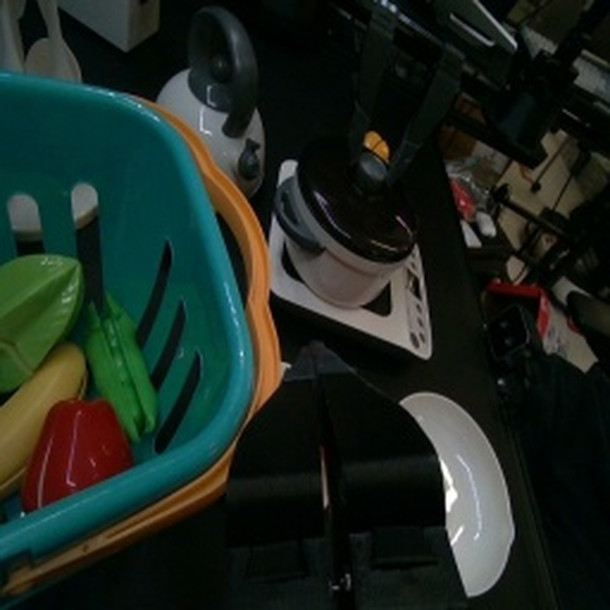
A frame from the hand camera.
Quick one: the spot at pixel (403, 530) or the spot at pixel (55, 322), which is farther out from the camera? Answer: I'd go with the spot at pixel (55, 322).
What distance separates the spot at pixel (3, 458) from the camera? Answer: I'd estimate 0.20 m.
need distance the spot at pixel (55, 322) to the spot at pixel (403, 530) Answer: Roughly 0.24 m in a straight line.
